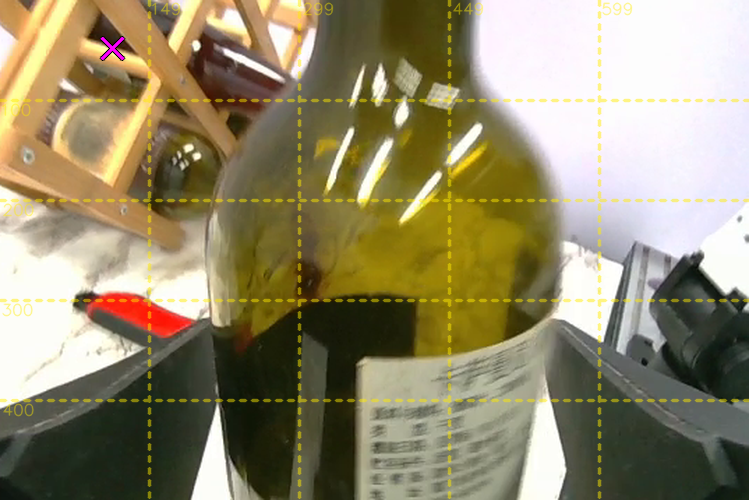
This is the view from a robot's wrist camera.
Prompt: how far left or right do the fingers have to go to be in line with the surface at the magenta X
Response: Roughly 9.1 inches left for the surface at the magenta X.

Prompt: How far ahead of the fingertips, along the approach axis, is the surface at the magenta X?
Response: About 13.1 inches.

